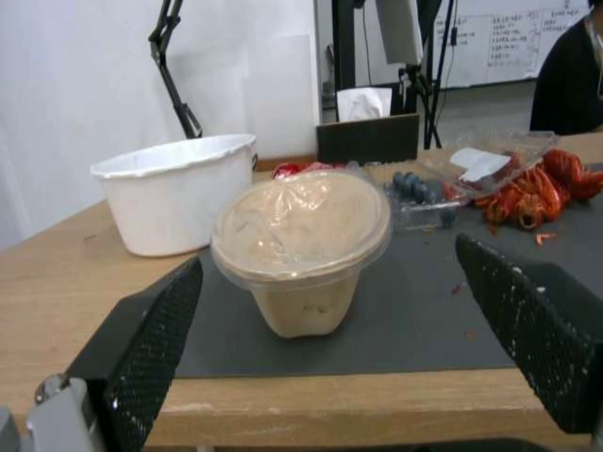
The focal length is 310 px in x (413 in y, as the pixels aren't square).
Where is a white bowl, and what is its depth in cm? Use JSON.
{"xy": [166, 190], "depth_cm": 35.2}
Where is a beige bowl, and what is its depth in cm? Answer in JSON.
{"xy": [296, 239], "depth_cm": 30.5}
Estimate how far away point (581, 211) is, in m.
0.369
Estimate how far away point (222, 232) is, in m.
0.242
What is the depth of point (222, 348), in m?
0.234
